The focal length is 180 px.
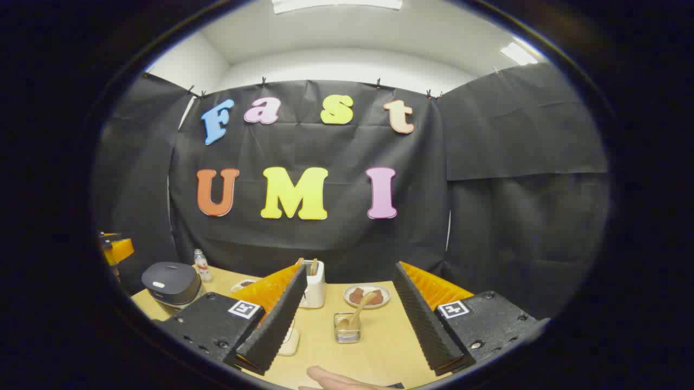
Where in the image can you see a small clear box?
(347, 335)

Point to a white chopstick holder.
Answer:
(314,290)

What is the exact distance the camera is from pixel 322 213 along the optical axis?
0.884 metres

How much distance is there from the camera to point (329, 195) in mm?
894

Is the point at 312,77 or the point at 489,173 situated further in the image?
the point at 312,77

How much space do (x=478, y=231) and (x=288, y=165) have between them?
1.100m

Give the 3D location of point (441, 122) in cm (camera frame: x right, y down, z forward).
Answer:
(64.7, -60.8, 97.6)

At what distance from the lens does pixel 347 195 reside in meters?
0.896

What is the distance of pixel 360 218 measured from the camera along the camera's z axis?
2.915 feet

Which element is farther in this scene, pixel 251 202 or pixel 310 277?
pixel 251 202

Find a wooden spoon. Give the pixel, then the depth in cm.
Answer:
(359,311), 41.1 cm

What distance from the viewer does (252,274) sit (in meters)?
0.789

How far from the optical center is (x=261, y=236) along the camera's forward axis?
2.701 ft

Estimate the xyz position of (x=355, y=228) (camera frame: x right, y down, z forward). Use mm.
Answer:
(38, 173, 883)

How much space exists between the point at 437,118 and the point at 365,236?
1.021 meters

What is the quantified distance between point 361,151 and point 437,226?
2.160 ft

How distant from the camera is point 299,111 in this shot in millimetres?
903

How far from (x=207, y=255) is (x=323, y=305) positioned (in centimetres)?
75.0

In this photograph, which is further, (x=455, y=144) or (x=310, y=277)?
(x=455, y=144)

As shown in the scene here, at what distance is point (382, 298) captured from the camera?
59.5 cm

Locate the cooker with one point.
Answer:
(171,283)
